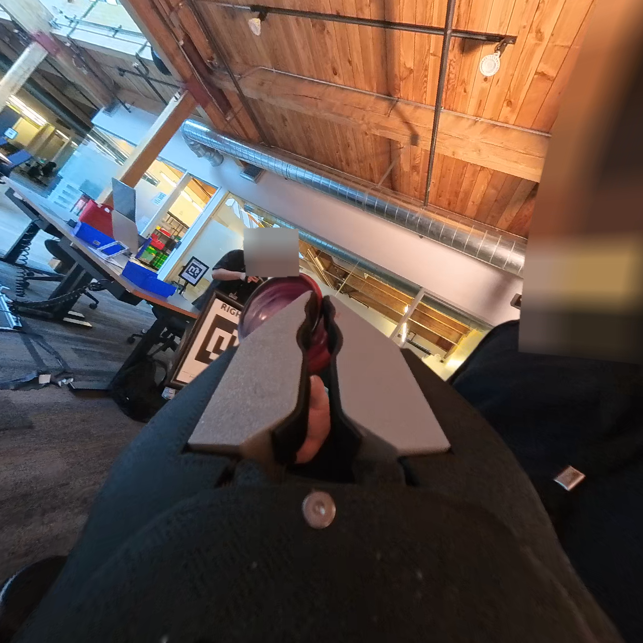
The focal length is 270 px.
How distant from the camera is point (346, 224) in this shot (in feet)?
12.772

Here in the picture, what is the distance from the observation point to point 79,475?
4.169 feet

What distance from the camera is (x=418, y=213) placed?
8.598ft

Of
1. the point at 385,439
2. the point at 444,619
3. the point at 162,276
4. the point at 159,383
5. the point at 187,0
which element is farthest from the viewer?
the point at 162,276

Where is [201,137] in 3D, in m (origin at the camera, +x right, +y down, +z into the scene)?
(-1.736, -2.666, 3.901)

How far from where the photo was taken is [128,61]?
427.0 cm

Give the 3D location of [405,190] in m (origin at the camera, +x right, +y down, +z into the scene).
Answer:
(1.118, -1.754, 3.609)

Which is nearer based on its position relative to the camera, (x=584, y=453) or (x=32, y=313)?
(x=584, y=453)

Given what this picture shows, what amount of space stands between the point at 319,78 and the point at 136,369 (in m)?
3.391

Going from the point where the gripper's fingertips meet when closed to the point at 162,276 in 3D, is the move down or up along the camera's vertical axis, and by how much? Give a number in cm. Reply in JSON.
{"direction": "up", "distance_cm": 74.3}

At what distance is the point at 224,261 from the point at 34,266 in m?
3.156

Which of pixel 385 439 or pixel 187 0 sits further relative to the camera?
pixel 187 0

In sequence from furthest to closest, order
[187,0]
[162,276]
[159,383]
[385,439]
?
1. [162,276]
2. [187,0]
3. [159,383]
4. [385,439]

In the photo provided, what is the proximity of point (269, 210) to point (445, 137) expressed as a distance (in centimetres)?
282.2

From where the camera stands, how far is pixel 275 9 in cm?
246.0

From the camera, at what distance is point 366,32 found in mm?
2243

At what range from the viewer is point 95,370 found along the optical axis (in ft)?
6.760

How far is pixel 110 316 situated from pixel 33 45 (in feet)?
18.907

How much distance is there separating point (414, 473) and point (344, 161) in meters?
4.496

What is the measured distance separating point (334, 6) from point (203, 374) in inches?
132.39

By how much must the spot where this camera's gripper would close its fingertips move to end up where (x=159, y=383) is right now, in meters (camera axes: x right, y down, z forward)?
(-1.283, 0.509, 1.981)

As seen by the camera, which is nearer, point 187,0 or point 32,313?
point 32,313

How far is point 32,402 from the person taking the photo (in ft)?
4.820

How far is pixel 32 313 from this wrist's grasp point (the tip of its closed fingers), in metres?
3.153

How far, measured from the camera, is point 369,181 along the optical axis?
3917mm

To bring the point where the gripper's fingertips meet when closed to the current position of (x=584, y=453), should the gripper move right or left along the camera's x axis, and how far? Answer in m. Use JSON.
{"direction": "right", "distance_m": 0.205}

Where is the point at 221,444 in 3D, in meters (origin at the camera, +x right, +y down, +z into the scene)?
(-0.024, 0.029, 0.064)
